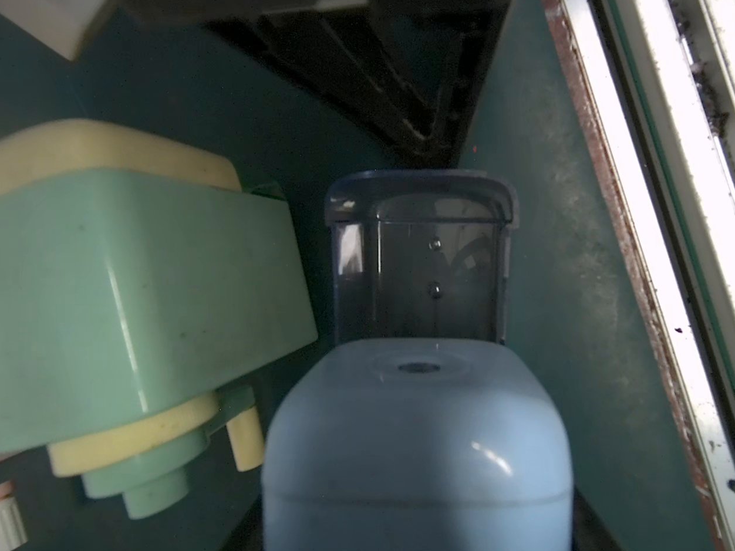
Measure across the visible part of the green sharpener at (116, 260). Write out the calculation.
Actual span ≈ 7.6 cm
Edge pixels: (81, 119), (178, 500)
Apparent span = √((178 - 81)² + (500 - 119)²) = 393 px
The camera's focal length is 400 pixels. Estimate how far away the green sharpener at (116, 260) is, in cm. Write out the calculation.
Depth = focal length × actual span / apparent span = 400 × 7.6 / 393 = 7.7 cm
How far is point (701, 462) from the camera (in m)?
0.136
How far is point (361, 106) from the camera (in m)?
0.113
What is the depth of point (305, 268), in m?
0.151
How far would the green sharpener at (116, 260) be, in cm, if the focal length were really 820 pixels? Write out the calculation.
Depth = focal length × actual span / apparent span = 820 × 7.6 / 393 = 15.9 cm
